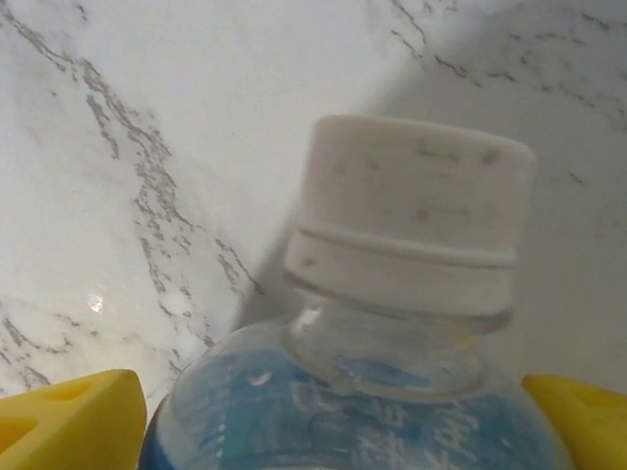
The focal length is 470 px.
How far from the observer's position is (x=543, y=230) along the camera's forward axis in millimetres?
98

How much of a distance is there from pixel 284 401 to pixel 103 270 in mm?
54

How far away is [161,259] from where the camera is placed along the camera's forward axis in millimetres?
98

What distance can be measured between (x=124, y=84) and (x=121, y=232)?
0.095 feet

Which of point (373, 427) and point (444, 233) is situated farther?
point (444, 233)

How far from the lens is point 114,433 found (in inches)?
3.27

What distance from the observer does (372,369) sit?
7.3cm

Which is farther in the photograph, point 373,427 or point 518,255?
point 518,255

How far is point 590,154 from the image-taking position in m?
0.096

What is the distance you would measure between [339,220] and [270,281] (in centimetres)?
2.0

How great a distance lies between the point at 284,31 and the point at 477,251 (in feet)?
0.191

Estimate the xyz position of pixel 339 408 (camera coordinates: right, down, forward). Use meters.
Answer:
(0.004, 0.024, 0.065)

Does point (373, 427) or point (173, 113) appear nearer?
point (373, 427)

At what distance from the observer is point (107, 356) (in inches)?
3.98

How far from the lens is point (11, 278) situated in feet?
0.322

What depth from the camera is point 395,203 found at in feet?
0.299

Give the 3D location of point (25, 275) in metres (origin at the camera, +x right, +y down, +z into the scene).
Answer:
(-0.060, 0.008, 0.098)

